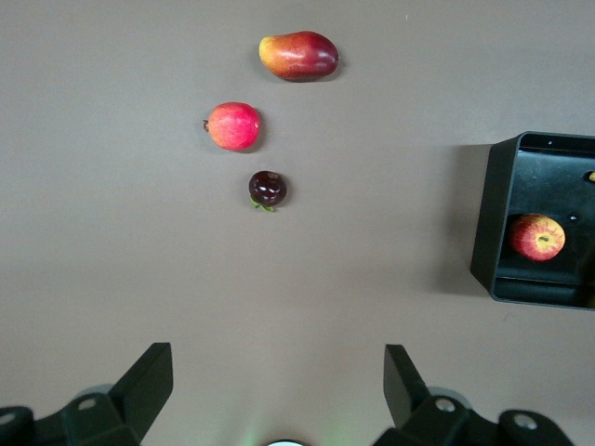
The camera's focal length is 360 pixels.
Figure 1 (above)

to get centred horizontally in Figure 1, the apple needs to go left.
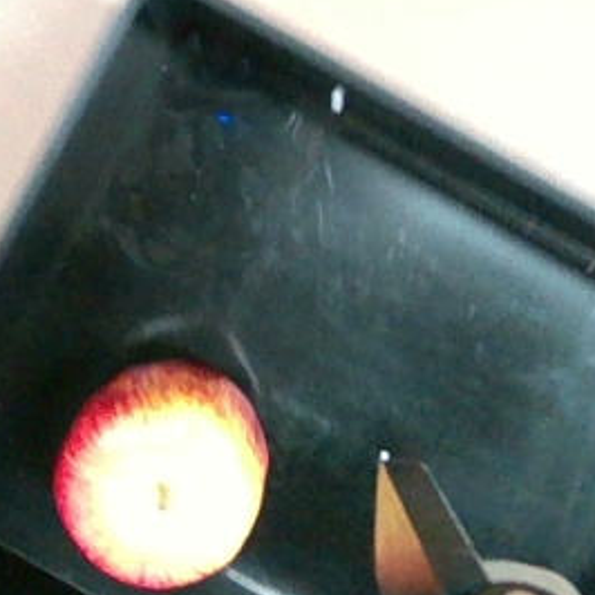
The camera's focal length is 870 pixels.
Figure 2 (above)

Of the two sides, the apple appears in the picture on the left.
